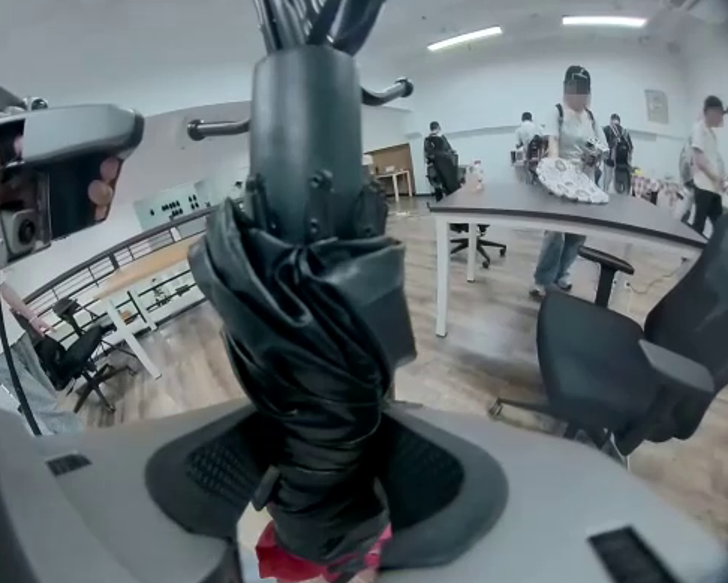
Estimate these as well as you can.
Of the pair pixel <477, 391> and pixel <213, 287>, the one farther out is pixel <477, 391>.
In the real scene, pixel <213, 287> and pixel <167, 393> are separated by 5.9 feet, point to point.
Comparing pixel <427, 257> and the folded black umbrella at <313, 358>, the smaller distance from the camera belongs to the folded black umbrella at <313, 358>.
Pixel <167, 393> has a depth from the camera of 3.7 feet.
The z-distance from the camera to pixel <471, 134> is 12.9 feet.
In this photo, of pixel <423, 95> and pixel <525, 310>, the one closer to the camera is pixel <525, 310>.
